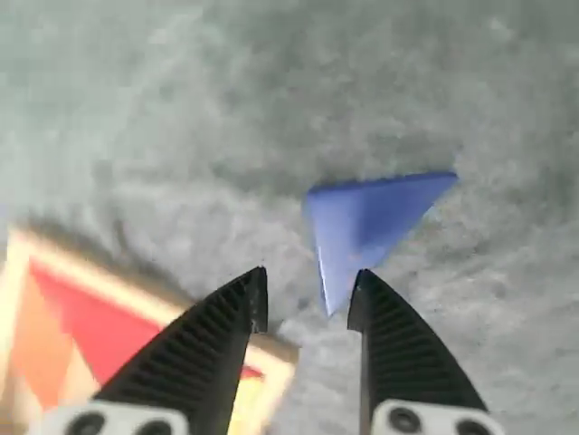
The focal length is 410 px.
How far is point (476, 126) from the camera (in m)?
0.127
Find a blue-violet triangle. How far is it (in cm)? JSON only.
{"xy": [371, 218], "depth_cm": 14.1}
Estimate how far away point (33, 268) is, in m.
0.165
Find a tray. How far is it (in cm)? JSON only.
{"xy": [276, 348], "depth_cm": 16.3}
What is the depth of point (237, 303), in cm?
11.1
